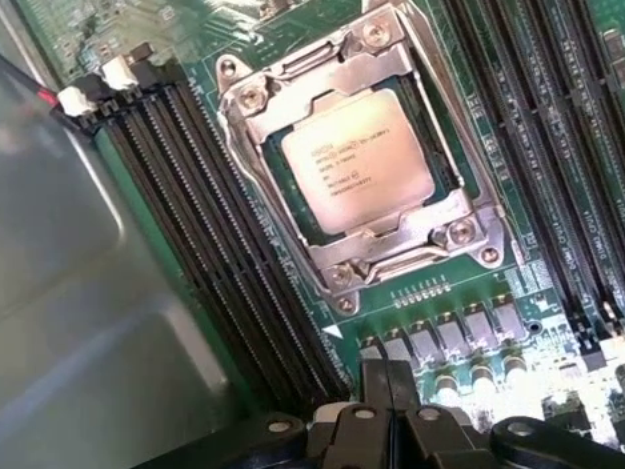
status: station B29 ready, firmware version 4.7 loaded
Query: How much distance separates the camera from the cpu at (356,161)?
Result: 6.9 in
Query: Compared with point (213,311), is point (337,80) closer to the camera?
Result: yes
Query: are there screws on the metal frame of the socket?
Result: yes, there are screws on the corners of the metal frame.
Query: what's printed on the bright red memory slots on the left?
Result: the memory slots on the left are black, not red.
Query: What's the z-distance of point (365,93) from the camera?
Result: 6.6 in
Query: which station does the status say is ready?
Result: station B29
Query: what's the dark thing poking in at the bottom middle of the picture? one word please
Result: gripper
